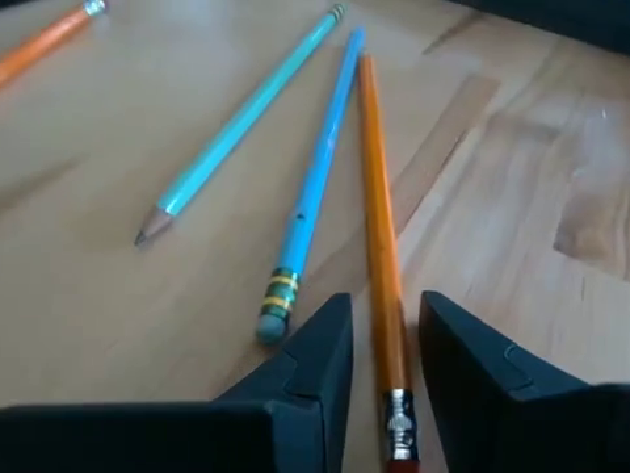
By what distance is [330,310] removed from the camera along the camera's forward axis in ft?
0.30

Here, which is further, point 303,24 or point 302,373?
point 303,24

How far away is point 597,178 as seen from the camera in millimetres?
149

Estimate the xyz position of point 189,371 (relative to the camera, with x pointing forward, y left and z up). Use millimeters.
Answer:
(105, 30, -33)

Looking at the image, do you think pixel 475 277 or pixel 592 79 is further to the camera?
pixel 592 79

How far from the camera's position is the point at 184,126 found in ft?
0.53

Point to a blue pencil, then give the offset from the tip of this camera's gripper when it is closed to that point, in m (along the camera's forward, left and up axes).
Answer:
(316, 171), offset (0.034, 0.017, 0.041)

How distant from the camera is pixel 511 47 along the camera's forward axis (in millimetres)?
204

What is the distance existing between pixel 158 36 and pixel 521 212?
17.6 centimetres

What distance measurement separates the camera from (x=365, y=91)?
0.549 feet

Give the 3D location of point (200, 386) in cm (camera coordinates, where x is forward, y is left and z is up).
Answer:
(10.2, 2.7, -3.6)

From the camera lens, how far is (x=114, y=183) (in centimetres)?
14.2

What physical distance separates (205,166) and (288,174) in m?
0.03

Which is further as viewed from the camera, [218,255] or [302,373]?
[218,255]

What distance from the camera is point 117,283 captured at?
0.12 meters

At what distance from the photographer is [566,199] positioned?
0.463 ft

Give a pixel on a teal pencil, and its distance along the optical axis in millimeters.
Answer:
(243, 125), 157 millimeters

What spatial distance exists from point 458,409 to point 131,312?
85mm

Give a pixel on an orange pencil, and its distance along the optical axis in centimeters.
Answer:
(374,224), 12.6 centimeters
